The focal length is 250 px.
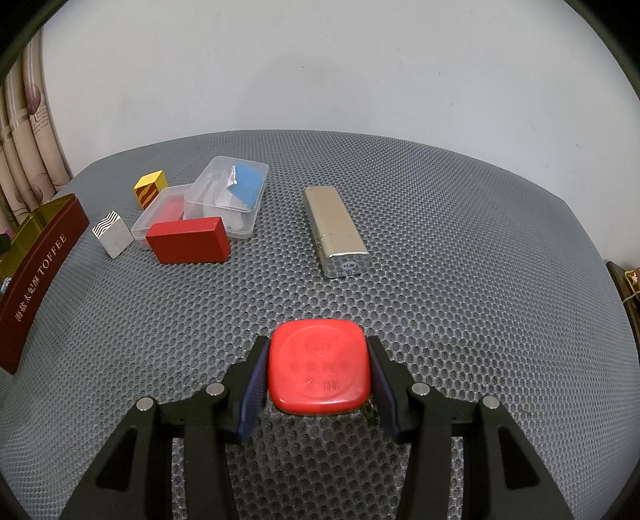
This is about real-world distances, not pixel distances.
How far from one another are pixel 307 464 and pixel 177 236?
161 millimetres

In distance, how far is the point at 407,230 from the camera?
193 mm

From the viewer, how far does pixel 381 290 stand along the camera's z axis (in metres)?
0.154

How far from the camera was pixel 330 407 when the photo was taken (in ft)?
0.300

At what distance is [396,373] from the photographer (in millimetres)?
85

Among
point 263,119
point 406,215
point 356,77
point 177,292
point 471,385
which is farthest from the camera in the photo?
point 263,119

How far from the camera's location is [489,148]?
0.981 ft

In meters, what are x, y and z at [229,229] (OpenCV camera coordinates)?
(-0.064, -0.035, 0.176)

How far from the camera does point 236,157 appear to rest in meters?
0.297

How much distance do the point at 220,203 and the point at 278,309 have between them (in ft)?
0.307

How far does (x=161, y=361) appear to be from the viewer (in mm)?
121

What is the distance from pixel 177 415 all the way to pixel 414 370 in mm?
117

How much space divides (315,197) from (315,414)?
0.156 meters

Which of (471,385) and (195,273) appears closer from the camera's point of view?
(471,385)

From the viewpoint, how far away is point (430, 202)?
0.221 meters

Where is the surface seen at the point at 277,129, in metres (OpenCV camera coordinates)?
(-0.064, -0.254, 0.371)

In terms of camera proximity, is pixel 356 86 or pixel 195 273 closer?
pixel 195 273

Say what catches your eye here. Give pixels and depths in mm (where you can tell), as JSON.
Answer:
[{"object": "red rounded-square tape measure", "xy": [318, 372], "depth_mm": 100}, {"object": "yellow striped cube", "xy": [150, 188], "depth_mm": 218}, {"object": "white zigzag cube", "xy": [113, 234], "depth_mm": 170}, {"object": "red block", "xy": [188, 240], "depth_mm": 156}, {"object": "gold metal case", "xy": [335, 230], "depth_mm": 164}, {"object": "grey mesh table", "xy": [460, 320]}]
